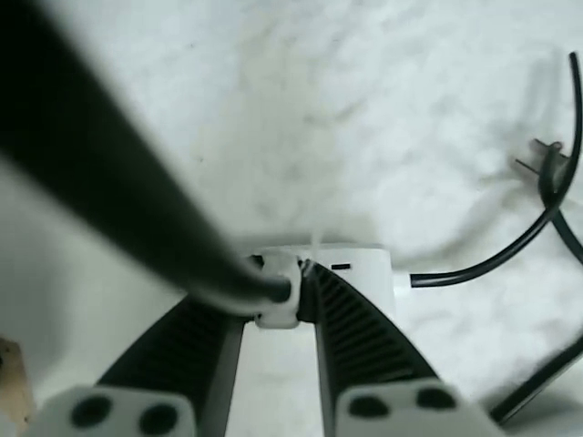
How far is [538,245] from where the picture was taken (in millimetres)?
164

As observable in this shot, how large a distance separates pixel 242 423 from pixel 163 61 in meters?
0.146

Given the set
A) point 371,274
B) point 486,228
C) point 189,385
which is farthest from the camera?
point 486,228

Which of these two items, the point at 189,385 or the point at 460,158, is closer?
the point at 189,385

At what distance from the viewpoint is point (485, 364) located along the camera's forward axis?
15.5 centimetres

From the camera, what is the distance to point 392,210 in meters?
0.164

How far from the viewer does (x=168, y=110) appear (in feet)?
0.553

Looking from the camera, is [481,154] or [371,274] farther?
[481,154]

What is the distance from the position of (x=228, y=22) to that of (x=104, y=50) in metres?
0.053

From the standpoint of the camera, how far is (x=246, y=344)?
0.506 feet

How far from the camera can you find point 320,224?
6.40 inches

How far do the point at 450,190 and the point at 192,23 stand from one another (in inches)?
5.07

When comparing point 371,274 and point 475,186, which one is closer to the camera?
point 371,274

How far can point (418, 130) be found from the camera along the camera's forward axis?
17.0cm

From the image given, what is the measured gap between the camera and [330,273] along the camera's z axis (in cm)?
12.8

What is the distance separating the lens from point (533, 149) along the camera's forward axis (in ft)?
0.559

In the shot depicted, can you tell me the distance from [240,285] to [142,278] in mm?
62

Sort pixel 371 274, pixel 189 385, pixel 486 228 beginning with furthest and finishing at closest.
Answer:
pixel 486 228, pixel 371 274, pixel 189 385

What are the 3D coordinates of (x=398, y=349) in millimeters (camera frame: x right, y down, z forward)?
(23, 30, 94)

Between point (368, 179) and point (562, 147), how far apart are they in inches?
3.21

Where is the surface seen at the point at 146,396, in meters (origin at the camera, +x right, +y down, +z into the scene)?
(-0.029, 0.033, 0.077)

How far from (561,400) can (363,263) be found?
93 mm

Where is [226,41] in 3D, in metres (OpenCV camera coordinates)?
(-0.031, -0.075, 0.174)
